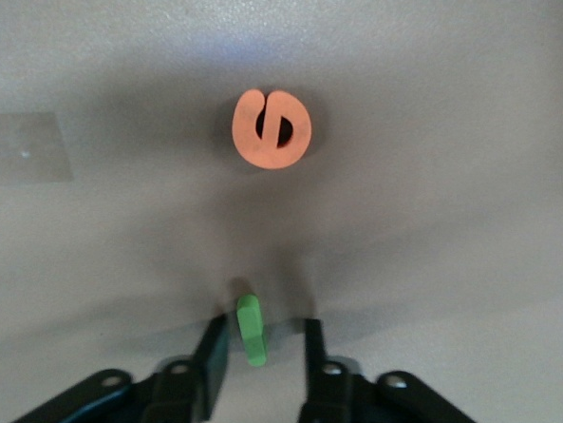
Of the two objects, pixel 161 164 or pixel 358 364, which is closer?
pixel 161 164

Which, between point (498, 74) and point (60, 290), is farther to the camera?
point (60, 290)

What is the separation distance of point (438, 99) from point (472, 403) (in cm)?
15.6

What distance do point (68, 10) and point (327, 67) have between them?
0.263 feet

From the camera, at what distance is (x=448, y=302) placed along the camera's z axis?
6.24 inches

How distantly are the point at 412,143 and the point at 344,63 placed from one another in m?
0.037

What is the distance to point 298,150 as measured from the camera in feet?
0.398

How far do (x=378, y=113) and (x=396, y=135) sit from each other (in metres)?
0.011

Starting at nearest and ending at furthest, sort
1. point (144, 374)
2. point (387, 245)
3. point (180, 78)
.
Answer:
point (180, 78), point (387, 245), point (144, 374)

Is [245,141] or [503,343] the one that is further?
[503,343]

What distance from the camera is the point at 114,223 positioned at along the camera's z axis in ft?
0.451

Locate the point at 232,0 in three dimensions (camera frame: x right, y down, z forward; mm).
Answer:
(-15, -64, 111)

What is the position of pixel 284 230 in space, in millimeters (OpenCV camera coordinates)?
(1, 7, 142)

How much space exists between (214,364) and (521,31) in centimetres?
15.5

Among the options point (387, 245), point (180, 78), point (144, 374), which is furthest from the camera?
point (144, 374)

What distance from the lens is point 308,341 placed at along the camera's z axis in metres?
0.138

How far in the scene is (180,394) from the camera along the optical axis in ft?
0.345

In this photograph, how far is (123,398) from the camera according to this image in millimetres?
107

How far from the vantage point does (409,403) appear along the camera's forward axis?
3.90 inches

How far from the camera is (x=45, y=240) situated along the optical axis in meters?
0.139

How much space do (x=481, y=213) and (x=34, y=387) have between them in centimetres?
20.6

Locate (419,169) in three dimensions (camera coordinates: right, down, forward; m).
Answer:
(0.051, -0.015, 0.134)

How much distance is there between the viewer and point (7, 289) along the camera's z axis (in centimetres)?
14.7
